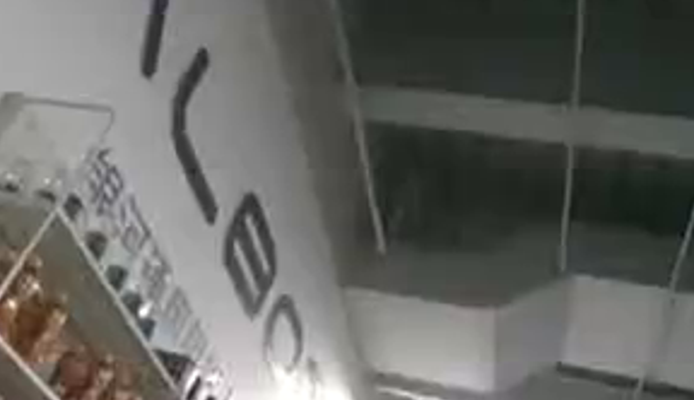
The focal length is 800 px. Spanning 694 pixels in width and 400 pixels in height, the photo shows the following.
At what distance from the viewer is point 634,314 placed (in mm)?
5280

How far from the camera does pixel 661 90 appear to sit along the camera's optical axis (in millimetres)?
3982

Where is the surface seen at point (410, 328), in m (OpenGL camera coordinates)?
(0.455, -0.935, -5.747)

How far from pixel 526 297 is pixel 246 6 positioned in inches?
109.36

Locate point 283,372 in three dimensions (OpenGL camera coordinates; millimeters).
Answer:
(-387, -1037, -4724)

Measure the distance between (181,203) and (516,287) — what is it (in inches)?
108.43

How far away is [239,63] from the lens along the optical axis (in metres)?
3.560

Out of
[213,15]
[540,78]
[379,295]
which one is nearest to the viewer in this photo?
[213,15]

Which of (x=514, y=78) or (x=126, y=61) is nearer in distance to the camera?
(x=126, y=61)

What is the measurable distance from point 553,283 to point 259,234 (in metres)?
2.200

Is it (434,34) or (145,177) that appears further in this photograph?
(434,34)

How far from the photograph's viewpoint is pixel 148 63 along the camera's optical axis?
9.496 ft

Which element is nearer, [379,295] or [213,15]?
[213,15]

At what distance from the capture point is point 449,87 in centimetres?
432.0

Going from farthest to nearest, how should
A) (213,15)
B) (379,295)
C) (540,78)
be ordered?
(379,295), (540,78), (213,15)

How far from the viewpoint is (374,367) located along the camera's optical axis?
21.078ft

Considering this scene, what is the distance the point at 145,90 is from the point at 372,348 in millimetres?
3710

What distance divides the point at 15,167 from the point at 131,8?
77.9cm

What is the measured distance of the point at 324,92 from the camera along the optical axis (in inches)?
179.72

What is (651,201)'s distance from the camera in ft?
16.149

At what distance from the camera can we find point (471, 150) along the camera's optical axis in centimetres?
528.9

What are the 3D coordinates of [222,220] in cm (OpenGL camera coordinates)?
(-57.5, -9.8, -367.1)

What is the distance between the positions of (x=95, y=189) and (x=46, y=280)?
2.026 feet
